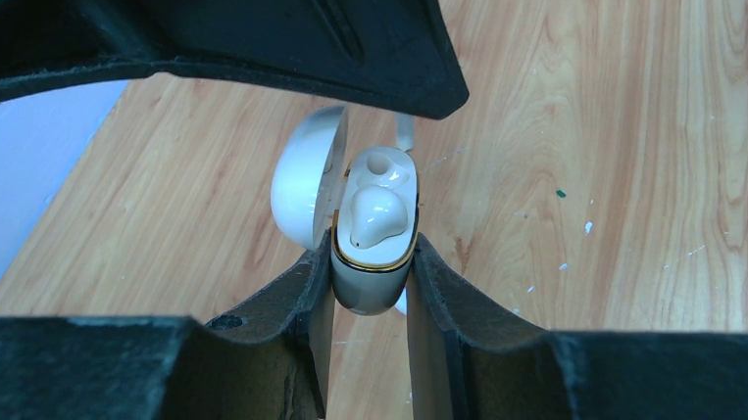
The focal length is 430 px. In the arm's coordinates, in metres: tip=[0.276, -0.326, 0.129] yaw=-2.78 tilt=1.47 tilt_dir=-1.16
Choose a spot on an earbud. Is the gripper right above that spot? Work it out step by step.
Earbud: at (377, 207)
Going straight down, the gripper lands at: (374, 238)
Gap right in the picture ≈ 0.019 m
Gap up in the picture ≈ -0.012 m (measured parallel to the ground, though from here the point appears above the landing spot)
Picture right, in the arm's axes = (cos(yaw), sin(yaw)) = (cos(-2.78), sin(-2.78)) = (-0.935, -0.354)
Picture up, in the arm's axes = (-sin(yaw), cos(yaw)) = (0.354, -0.935)
Move = gap right × picture right + gap up × picture up = 0.019 × (-0.935, -0.354) + (-0.012) × (0.354, -0.935) = (-0.022, 0.004) m
Goal = tip + move = (0.276, -0.326) + (-0.022, 0.004) = (0.254, -0.322) m
Length of the move = √((-0.022)² + 0.004²) = 0.022 m
Lined up (within 0.02 m)? 0.022 ≥ 0.02, so no
